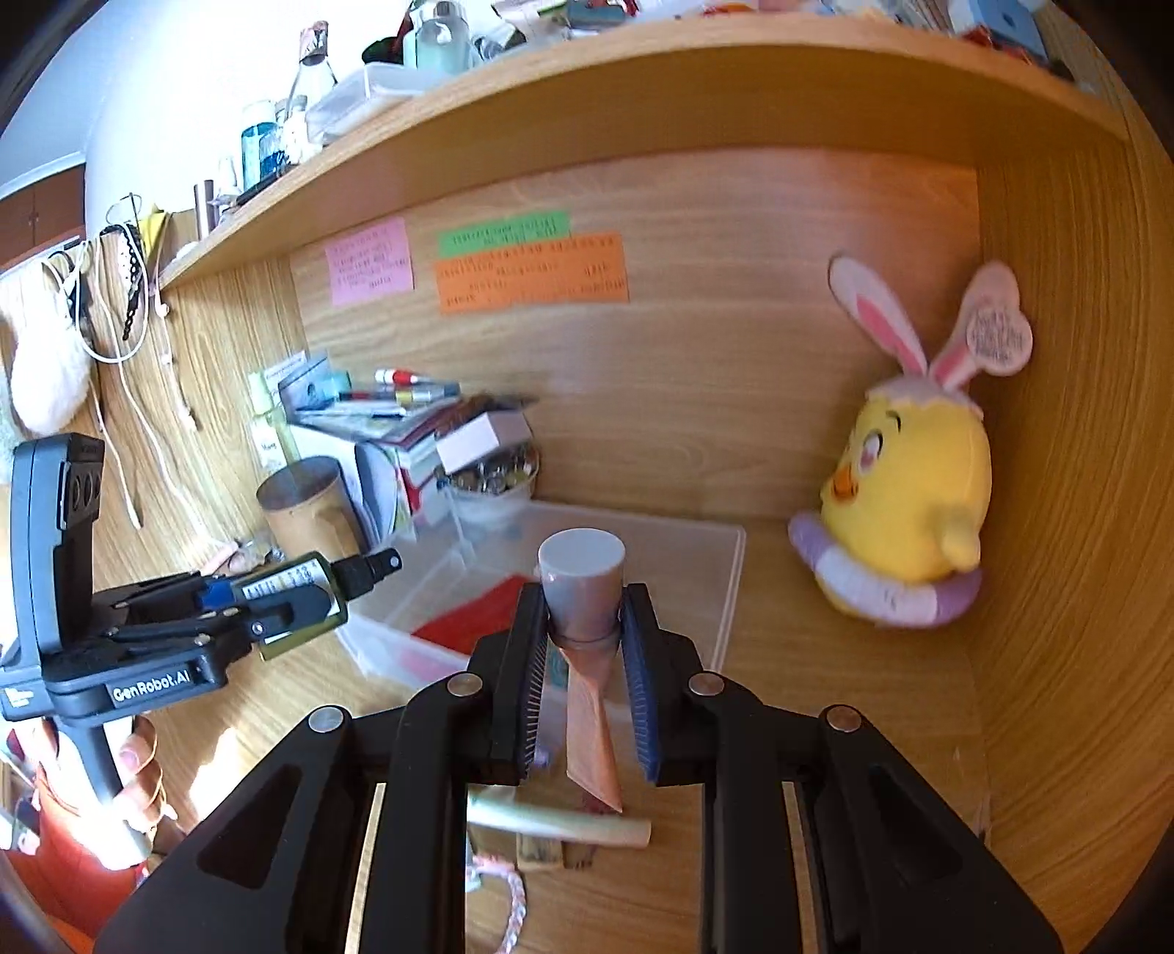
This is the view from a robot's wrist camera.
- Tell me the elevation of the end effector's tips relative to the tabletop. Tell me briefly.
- The tips are 6.6 inches up.
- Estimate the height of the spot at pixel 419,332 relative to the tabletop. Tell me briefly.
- It's 7.7 inches up.
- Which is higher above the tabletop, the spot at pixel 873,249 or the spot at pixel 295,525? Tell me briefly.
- It's the spot at pixel 873,249.
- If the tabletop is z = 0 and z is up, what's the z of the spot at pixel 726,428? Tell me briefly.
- It's 3.6 inches up.
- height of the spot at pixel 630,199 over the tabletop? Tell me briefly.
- Its height is 12.0 inches.
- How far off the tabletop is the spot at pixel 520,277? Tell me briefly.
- It's 9.5 inches up.
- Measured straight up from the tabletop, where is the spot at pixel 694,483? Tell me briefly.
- Its height is 1.2 inches.
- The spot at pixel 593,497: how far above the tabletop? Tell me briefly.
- It's 0.0 inches up.
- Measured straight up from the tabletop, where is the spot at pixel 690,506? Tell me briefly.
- It's 0.0 inches up.
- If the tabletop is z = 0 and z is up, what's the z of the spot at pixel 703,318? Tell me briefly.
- Its height is 7.6 inches.
